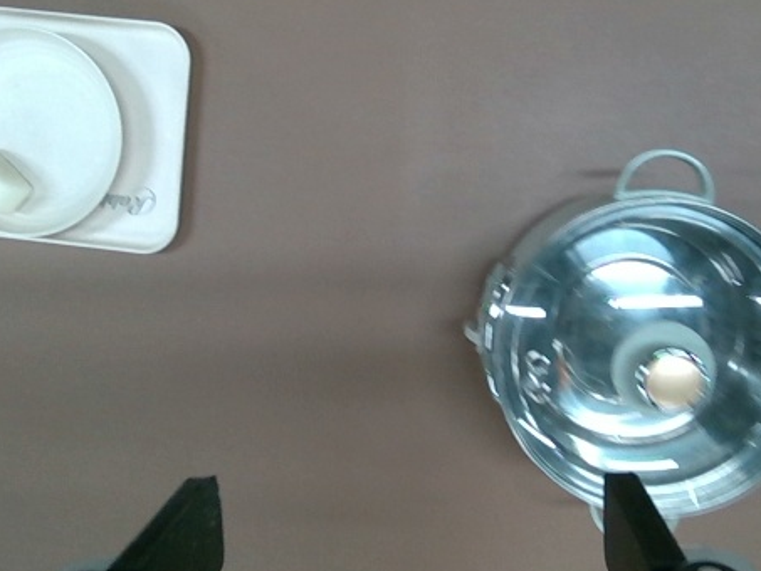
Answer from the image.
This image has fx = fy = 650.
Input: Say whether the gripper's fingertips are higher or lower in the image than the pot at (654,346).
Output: lower
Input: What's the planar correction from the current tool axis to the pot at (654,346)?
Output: right by 14.9 centimetres and down by 3.9 centimetres
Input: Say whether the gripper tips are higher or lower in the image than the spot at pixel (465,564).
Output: higher
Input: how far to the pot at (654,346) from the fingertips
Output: 31.6 centimetres
